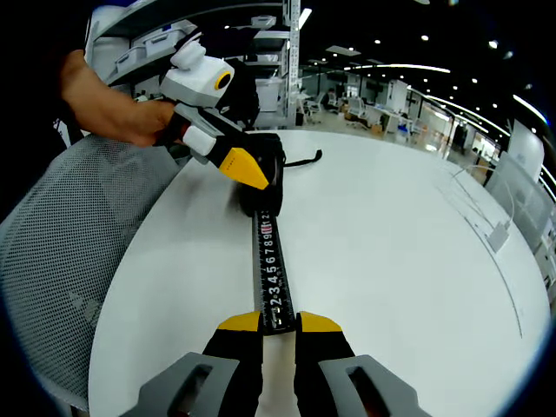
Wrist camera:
Question: Depth reading at the blade @ (x=271, y=261)? In m, please.
Answer: 0.162 metres.

Question: Depth estimate for the spot at (x=323, y=98), please. In m, please.
Answer: 4.349 metres.

Question: If I'm looking through this camera, how far away is the spot at (x=381, y=135)? In m, please.
Answer: 3.458 metres.

Question: In this image, which is closer: the spot at (x=196, y=181) or the spot at (x=406, y=227)?
Answer: The spot at (x=406, y=227).

Question: Which is more close to camera, the spot at (x=160, y=238) or the spot at (x=157, y=281)?
Answer: The spot at (x=157, y=281).

